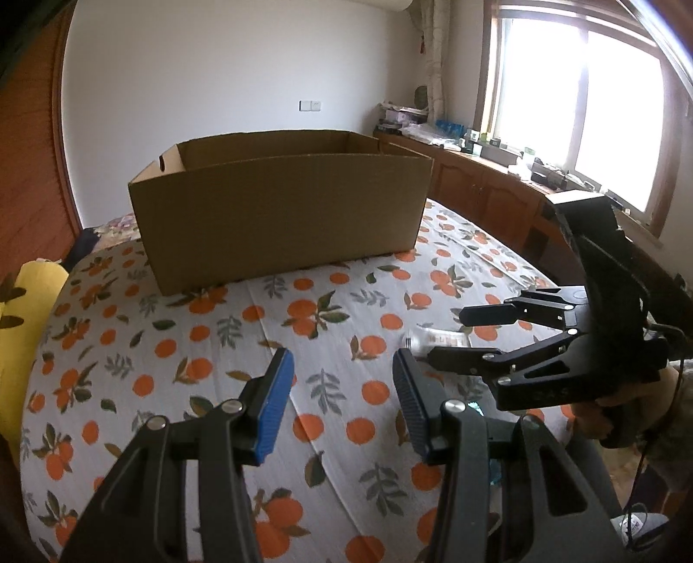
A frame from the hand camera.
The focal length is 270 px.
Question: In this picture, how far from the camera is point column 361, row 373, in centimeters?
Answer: 18.9 cm.

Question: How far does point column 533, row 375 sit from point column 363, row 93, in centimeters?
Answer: 235.2 cm.

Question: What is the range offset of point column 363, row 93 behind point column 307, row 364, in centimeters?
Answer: 159.0 cm.

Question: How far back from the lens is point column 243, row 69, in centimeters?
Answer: 129.1 cm.

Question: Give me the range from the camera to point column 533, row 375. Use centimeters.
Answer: 11.1 cm.

